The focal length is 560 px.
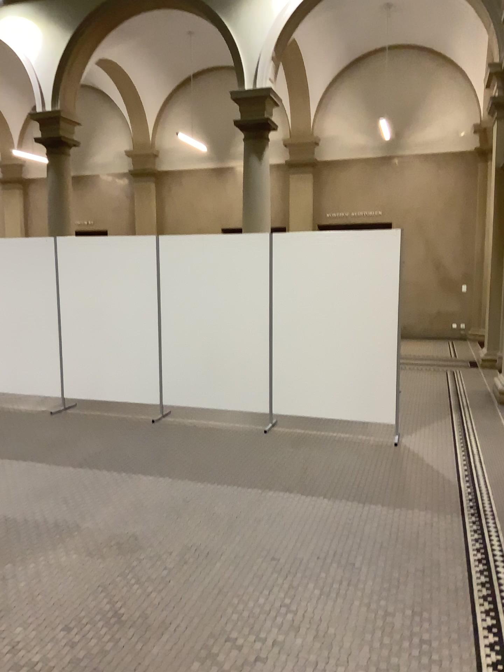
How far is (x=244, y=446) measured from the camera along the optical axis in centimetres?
477

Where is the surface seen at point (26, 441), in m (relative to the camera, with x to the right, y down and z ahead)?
(-1.93, 0.96, 4.81)

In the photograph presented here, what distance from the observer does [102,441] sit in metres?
4.84

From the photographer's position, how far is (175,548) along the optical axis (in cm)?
316

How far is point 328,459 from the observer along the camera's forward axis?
4.50 meters

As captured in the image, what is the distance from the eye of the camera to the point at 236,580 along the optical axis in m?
2.85

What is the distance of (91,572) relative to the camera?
2.92m

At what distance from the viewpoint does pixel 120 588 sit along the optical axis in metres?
2.77

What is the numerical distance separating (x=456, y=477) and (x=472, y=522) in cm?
67

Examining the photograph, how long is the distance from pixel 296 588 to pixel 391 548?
27.2 inches

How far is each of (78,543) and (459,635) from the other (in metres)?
2.05

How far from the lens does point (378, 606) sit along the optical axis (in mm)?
2602

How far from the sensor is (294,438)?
16.2 feet

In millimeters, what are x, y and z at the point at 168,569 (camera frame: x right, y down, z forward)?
(-436, 1267, 2945)

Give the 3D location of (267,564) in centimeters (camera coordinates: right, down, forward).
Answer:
(9, 126, 300)
